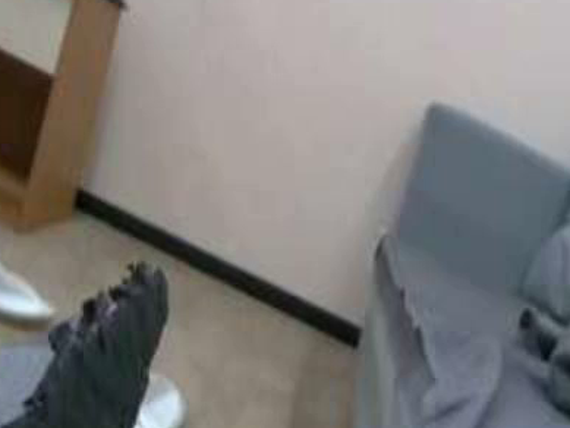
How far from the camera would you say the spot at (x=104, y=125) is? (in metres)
2.06

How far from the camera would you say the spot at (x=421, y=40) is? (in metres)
1.99

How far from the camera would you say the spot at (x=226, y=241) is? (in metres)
2.05

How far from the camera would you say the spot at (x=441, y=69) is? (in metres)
1.98

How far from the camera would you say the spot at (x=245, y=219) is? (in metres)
2.05

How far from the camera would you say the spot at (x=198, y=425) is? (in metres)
1.21

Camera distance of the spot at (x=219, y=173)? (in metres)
2.05

